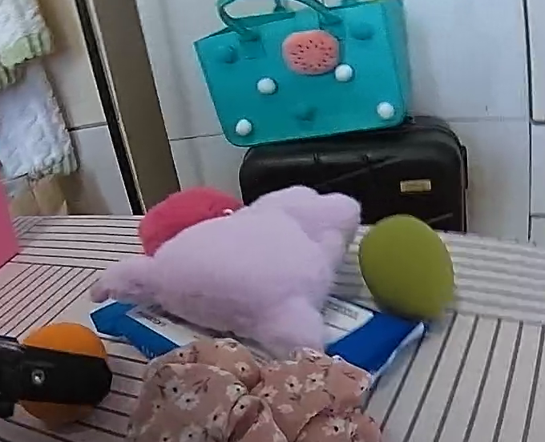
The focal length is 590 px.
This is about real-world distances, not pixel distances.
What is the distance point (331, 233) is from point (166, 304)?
77 mm

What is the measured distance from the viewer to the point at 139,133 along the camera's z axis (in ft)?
4.41

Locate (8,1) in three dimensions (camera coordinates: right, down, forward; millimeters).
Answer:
(-530, -487, 1105)

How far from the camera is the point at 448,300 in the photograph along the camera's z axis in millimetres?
240

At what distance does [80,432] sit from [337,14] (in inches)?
30.23

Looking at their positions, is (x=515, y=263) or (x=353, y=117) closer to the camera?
(x=515, y=263)

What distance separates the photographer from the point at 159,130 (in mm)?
1358

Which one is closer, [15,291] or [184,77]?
[15,291]

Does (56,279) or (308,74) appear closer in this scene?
(56,279)

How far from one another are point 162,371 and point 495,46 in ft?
3.26

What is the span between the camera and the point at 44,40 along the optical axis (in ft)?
3.82

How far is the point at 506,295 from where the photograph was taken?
262 millimetres

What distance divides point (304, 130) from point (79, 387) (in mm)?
790

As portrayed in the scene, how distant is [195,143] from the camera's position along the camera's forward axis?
1.20m

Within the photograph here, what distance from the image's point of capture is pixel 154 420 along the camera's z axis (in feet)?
0.44

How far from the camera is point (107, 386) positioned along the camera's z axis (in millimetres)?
208

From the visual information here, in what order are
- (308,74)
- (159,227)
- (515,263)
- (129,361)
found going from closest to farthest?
(129,361) < (515,263) < (159,227) < (308,74)

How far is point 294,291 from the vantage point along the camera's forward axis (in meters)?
0.22

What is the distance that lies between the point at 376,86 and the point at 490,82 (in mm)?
259

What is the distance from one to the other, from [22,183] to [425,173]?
891mm

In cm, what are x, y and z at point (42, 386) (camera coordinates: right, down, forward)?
(-7.2, 4.9, 17.3)

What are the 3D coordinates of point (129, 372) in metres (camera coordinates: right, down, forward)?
(-0.062, 0.064, 0.247)

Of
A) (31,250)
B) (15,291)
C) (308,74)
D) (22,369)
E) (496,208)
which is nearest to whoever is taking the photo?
(22,369)
